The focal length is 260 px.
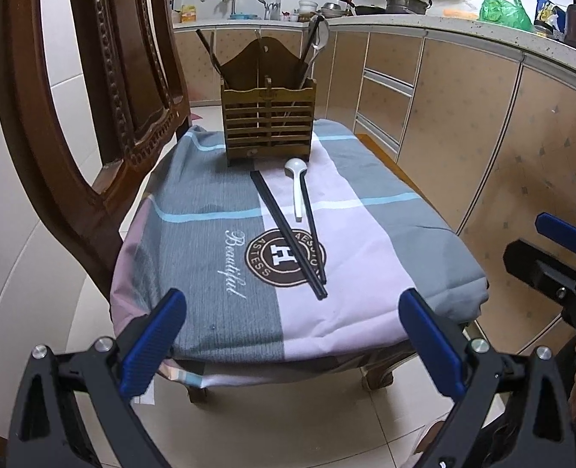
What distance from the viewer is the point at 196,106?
2075mm

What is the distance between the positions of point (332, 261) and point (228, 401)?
1.517 feet

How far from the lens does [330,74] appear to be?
1408 mm

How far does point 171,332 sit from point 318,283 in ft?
0.531

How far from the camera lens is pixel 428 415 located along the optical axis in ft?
1.504

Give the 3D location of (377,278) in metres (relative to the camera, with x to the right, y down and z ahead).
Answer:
(0.085, 0.043, 0.239)

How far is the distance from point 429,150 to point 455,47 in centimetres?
35.8

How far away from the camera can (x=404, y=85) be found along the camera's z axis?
2.583 ft

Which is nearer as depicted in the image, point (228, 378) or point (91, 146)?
point (228, 378)

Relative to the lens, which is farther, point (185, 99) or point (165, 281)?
point (185, 99)

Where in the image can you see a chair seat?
[381,157]

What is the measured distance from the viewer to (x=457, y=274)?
0.243m

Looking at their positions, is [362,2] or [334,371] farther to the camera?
[362,2]

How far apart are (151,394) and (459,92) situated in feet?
3.712

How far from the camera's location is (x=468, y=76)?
49.9 cm

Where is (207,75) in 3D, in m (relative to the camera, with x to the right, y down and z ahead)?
(-0.703, -1.359, 1.897)

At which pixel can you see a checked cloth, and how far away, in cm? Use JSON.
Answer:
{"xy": [206, 243], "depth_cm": 27.6}

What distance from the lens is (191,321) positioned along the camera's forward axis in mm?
205

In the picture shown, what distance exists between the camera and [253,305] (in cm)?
22.1
